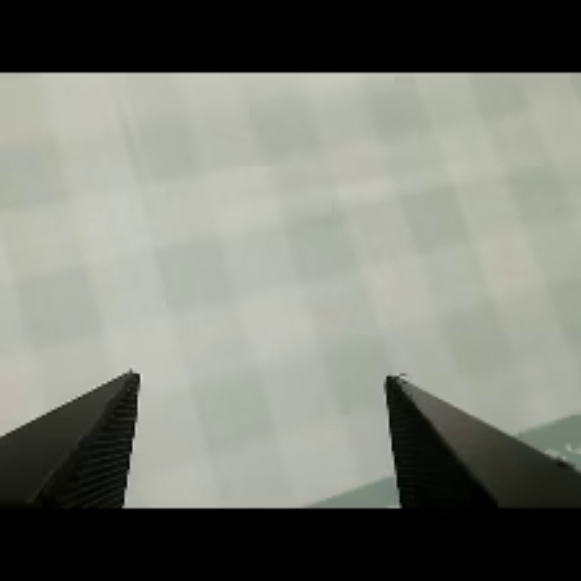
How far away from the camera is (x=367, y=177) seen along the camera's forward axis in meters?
0.39

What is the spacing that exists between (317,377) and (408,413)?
9.71 inches

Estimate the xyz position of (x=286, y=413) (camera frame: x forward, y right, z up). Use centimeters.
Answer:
(34.6, 0.9, -6.3)

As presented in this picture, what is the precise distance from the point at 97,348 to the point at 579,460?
287mm

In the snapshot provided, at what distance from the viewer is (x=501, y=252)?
39.3cm

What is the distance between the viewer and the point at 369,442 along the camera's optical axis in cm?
35.0

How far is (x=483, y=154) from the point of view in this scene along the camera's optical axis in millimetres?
406

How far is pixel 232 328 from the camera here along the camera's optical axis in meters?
0.35

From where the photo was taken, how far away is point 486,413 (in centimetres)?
36.7

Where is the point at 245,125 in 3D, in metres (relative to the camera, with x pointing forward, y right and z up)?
(0.379, -0.016, 0.107)

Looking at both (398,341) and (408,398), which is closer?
(408,398)

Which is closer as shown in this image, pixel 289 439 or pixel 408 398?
pixel 408 398

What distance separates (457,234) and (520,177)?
63 millimetres

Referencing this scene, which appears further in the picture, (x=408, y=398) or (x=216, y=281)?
(x=216, y=281)

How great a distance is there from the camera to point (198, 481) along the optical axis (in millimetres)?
329

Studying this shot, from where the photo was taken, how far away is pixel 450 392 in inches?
14.40

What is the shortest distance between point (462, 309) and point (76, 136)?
0.822 feet

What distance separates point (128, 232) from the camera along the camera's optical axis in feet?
1.16

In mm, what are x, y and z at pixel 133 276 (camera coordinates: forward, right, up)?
(347, -76, 14)

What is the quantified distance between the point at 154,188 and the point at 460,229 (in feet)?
0.62

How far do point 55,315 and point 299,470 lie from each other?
0.513 ft
